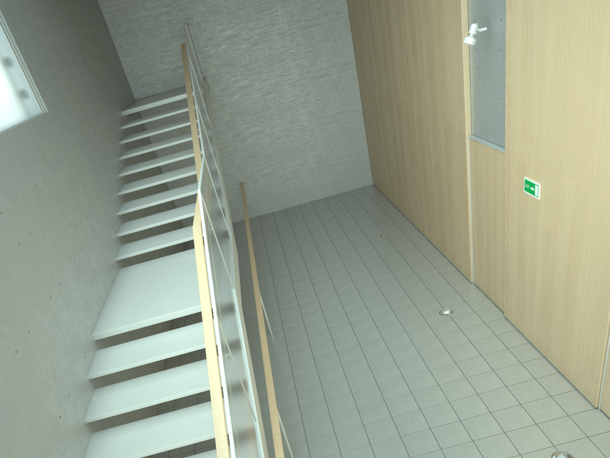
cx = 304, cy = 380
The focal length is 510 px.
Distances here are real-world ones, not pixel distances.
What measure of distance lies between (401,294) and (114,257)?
409 centimetres

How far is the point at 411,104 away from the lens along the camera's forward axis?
793 centimetres

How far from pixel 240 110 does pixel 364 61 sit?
110 inches

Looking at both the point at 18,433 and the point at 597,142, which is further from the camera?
the point at 597,142

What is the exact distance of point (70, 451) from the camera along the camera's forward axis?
13.8 feet

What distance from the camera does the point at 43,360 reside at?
4143mm

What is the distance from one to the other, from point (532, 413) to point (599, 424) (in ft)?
1.95

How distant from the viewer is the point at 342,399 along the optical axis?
5987 millimetres

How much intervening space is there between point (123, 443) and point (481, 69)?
5.44 m

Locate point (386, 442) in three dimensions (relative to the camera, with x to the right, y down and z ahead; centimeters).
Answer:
(85, 65, 526)

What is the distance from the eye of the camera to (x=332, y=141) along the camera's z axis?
11575 mm

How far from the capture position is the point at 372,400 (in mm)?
5850

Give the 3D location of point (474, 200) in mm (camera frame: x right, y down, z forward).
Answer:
(2213, -2348, 6609)

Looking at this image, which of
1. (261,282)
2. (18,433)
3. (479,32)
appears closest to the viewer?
(18,433)

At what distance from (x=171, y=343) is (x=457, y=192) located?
4578mm

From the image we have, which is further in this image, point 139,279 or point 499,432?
point 139,279

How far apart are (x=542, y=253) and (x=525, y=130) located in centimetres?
118

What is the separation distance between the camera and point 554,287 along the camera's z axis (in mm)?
5128

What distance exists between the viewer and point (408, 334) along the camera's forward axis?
6.76 m

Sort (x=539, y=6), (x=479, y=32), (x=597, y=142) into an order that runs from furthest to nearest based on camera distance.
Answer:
(x=479, y=32), (x=539, y=6), (x=597, y=142)

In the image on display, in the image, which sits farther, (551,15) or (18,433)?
(551,15)

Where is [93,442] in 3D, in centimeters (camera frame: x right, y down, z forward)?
(-189, 55, 452)

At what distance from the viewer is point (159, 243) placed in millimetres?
6690
